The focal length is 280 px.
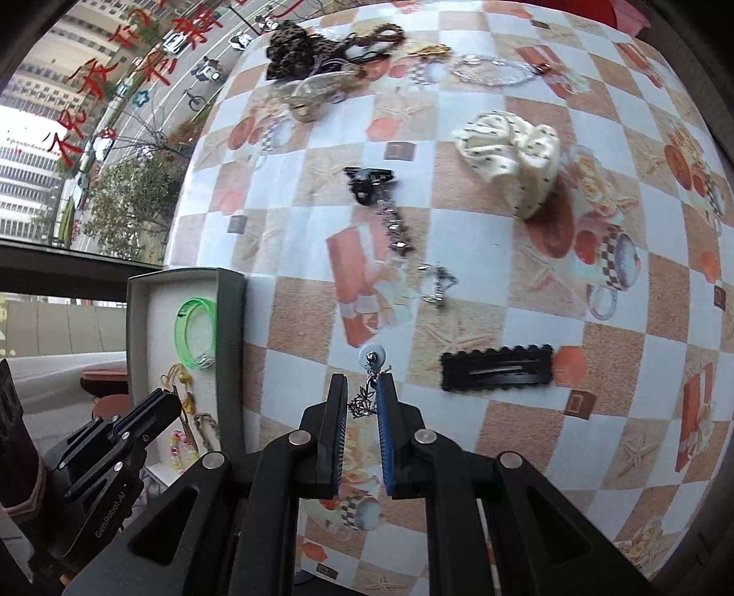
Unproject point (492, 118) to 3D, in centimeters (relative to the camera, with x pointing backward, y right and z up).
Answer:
(-16.7, 10.6, 15.5)

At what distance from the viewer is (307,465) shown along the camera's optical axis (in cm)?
6.9

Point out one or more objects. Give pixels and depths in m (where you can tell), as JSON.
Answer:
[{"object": "silver chain", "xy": [399, 229]}, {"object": "box", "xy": [232, 321], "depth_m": 0.245}, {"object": "black scalloped hair clip", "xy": [498, 369], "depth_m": 0.175}, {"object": "silver dangling earring", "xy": [363, 404], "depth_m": 0.134}, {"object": "clear bead bracelet", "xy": [491, 74]}, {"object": "white dotted scrunchie", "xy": [514, 156], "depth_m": 0.133}]

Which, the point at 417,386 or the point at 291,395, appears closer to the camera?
the point at 417,386

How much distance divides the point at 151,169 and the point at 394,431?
11.391ft

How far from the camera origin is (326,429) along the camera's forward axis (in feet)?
0.266

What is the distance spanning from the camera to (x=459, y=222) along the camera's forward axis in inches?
7.63

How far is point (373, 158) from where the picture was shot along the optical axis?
22.1 centimetres

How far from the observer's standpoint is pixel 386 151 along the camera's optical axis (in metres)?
0.217

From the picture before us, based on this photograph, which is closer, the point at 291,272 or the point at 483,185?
the point at 483,185

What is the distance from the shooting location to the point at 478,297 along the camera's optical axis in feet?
0.614

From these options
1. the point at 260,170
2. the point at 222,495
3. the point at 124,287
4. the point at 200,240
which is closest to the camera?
the point at 222,495

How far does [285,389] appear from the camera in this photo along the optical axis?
0.240 metres

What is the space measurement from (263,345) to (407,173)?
7.79 inches

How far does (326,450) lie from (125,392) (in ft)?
2.482

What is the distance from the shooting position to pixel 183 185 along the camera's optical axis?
0.318m

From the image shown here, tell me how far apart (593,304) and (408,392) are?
6.19 inches

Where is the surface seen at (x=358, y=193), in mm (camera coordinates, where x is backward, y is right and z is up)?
(-215, -1, 98)
